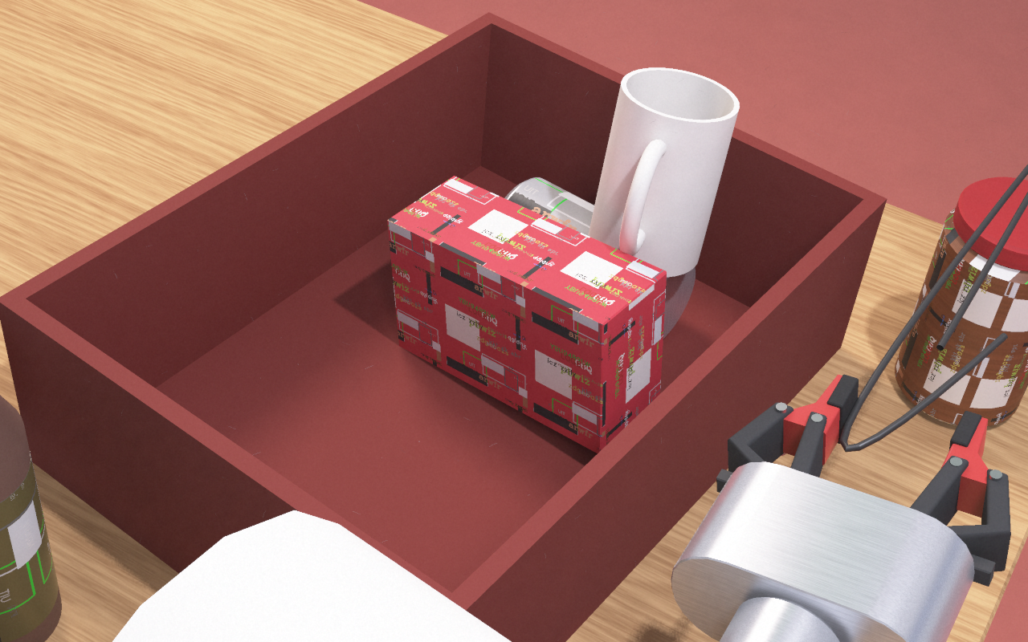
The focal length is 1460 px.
Along the viewing direction, how far away is point (679, 298) (mm)? Return JSON.
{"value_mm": 908}

How far into the scene is the box at pixel (528, 310), counting from the camera (mm)? Return JSON.
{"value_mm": 798}

Need depth of point (157, 477) from the camera. [mm] Return JSON.
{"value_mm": 720}

distance camera the mug at pixel (663, 166)
[mm] Return JSON.
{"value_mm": 809}

Could you estimate how far point (698, 315) is from the camera (mm)? Return JSON.
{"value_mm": 944}

the depth at point (754, 164) (mm)? Return JSON.
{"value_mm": 892}

